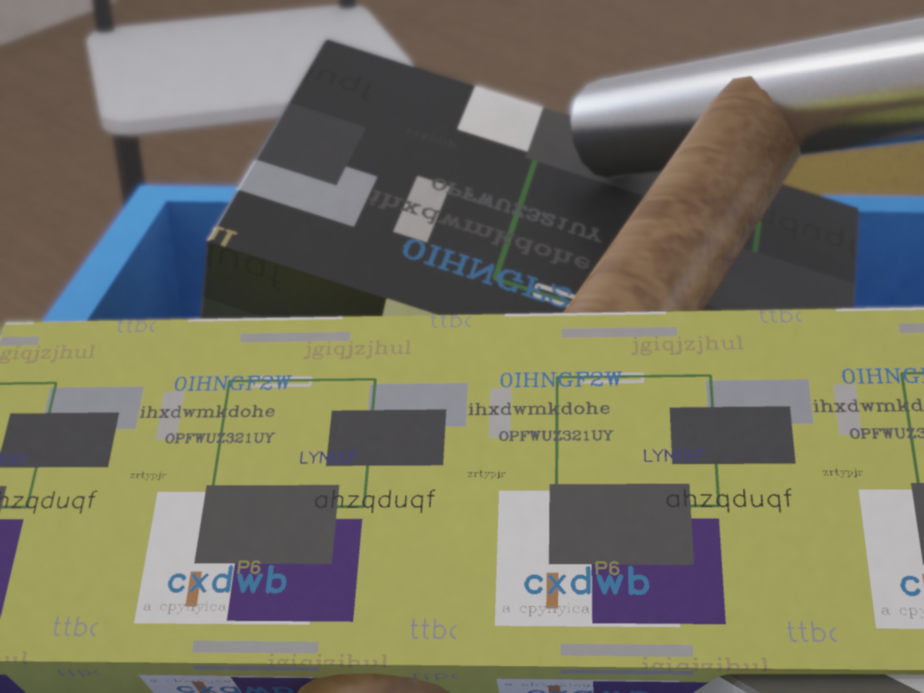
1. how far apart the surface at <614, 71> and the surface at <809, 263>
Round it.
~302 cm
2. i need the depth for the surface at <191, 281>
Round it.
~48 cm
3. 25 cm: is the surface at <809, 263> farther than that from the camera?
Yes
